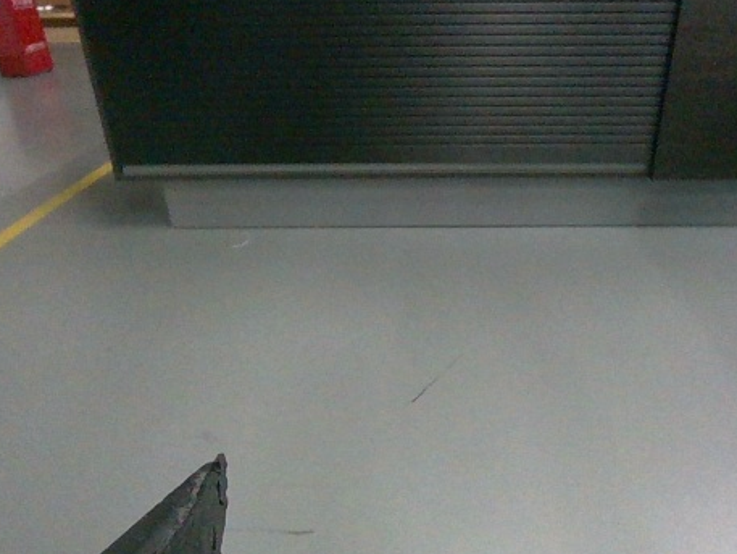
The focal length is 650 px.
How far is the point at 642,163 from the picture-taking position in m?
1.557

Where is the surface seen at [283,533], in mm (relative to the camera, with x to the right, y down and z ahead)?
(-111, 335, 831)

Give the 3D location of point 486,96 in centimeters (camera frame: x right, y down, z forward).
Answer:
(28.1, -42.6, 155.1)

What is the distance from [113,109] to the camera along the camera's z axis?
166.7 centimetres

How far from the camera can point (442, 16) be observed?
1.495 metres

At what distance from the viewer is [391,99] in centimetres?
157.2

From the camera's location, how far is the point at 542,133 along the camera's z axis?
5.145 ft

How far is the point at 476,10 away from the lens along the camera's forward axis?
4.838 feet

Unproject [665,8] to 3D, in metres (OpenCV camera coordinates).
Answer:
(0.643, -0.580, 1.396)

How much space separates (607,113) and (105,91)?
1.194 meters

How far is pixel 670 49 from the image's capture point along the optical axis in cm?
142.9

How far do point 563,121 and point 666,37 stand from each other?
279 mm

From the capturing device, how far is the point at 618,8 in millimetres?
1416

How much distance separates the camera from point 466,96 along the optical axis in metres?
1.557
